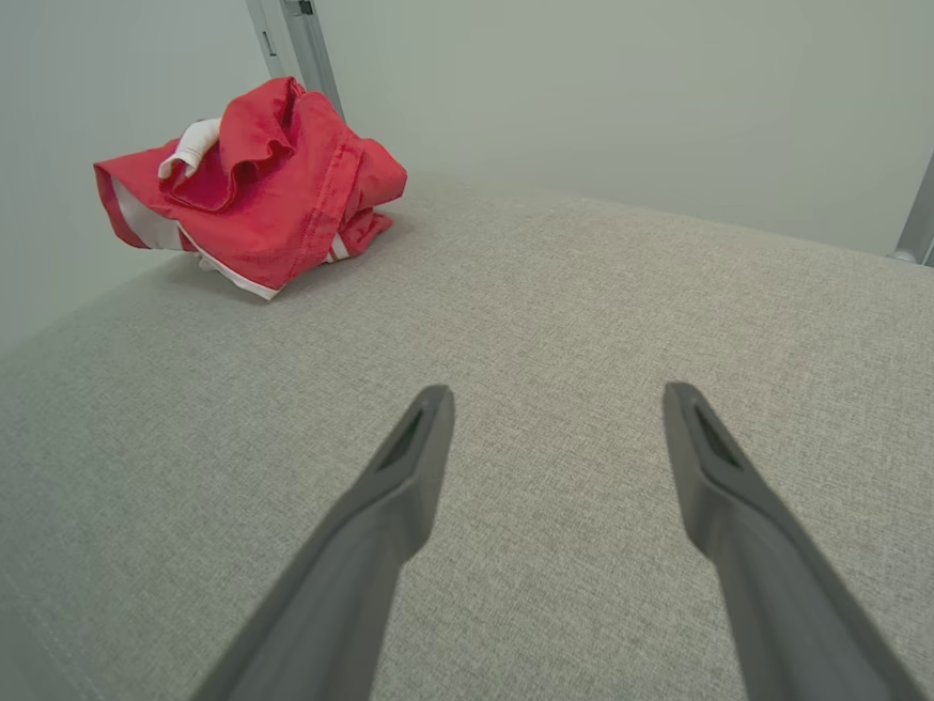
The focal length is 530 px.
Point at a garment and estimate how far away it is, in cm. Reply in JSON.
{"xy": [265, 211], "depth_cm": 36.6}
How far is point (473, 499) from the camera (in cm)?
24.0
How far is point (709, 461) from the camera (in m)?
0.086
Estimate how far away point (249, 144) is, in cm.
37.5
